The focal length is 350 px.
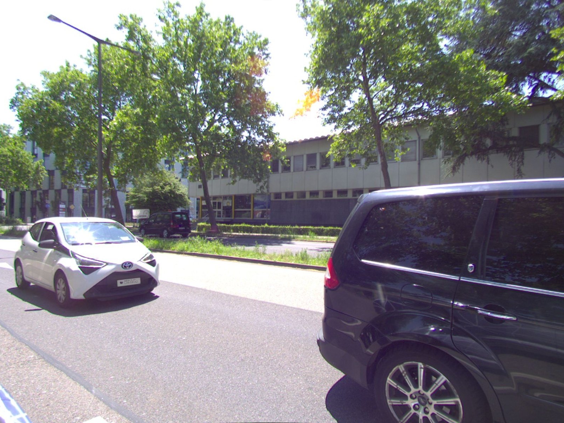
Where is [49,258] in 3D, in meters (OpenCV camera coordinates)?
(-4.06, 0.80, 5.98)

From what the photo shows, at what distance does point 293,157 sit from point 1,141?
2311 inches

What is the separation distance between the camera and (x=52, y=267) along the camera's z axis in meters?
5.72

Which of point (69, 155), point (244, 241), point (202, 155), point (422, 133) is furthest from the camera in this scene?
point (69, 155)

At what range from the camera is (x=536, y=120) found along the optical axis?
22660 mm

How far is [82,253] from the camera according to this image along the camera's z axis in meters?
6.00

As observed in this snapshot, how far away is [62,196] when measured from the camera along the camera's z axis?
66.1 meters

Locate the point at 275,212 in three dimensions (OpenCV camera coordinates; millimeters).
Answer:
(-673, 92, 36221)

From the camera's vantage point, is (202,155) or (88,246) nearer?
(88,246)

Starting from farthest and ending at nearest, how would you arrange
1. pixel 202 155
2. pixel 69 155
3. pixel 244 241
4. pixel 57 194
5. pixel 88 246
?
pixel 57 194, pixel 69 155, pixel 202 155, pixel 244 241, pixel 88 246

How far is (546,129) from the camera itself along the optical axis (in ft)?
73.2

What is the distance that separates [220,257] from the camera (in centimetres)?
1232

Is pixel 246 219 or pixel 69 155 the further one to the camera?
pixel 246 219

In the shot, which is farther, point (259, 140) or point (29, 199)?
point (29, 199)

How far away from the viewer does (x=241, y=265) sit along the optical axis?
11.1 m

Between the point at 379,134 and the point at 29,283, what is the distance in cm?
1597

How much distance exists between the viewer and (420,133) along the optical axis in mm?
26996

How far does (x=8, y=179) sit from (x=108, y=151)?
29.6m

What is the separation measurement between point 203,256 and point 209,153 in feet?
61.2

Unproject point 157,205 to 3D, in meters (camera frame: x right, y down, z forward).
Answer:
(-17.01, -0.77, 47.49)

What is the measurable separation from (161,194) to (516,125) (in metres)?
39.8

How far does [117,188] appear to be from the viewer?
3901 centimetres

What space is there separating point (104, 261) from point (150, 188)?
45811 mm
